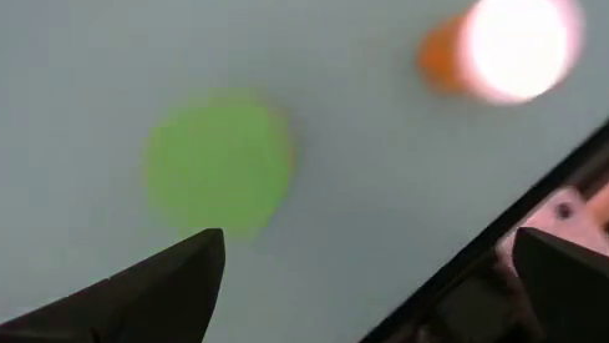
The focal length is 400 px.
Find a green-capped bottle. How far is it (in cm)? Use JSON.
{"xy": [218, 162], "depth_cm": 21.4}
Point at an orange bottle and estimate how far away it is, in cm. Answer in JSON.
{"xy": [508, 39], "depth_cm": 15.4}
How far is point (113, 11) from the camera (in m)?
0.194
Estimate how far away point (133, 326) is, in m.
0.067
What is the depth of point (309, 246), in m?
0.229
